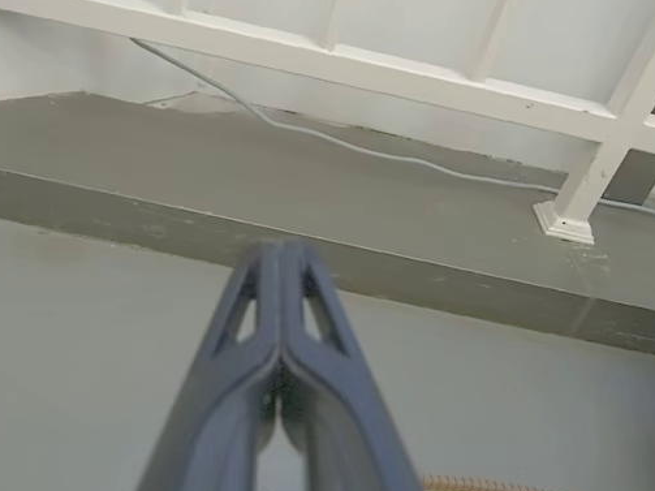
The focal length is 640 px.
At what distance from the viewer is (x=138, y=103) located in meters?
0.949

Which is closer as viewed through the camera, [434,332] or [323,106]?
[434,332]

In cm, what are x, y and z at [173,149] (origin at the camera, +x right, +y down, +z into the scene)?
(-21.5, -13.6, 87.0)

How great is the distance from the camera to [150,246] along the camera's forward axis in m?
0.798

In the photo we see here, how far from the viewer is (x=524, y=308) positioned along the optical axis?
853mm

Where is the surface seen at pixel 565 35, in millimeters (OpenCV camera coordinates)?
(375, -334, 1038)

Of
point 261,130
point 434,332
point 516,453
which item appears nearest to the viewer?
point 516,453

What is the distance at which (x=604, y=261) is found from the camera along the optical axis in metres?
0.922

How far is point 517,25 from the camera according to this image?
1.023 m

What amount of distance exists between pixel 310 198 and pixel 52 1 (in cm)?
41.1

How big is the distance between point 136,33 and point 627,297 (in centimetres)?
71.2

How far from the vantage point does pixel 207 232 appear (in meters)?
0.787

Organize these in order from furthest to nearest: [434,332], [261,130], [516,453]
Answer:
[261,130], [434,332], [516,453]

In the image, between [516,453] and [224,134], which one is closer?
[516,453]

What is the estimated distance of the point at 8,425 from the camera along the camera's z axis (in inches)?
22.50

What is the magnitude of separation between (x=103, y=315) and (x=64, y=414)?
13.4cm

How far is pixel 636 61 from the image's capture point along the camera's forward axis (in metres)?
0.826

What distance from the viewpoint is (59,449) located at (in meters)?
0.568

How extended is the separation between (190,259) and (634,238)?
65.4 cm

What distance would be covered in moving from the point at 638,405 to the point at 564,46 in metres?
0.564

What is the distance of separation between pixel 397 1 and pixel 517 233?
404 mm

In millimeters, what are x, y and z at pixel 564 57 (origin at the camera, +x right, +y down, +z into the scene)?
(380, -305, 1063)

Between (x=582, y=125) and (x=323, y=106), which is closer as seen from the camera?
(x=582, y=125)
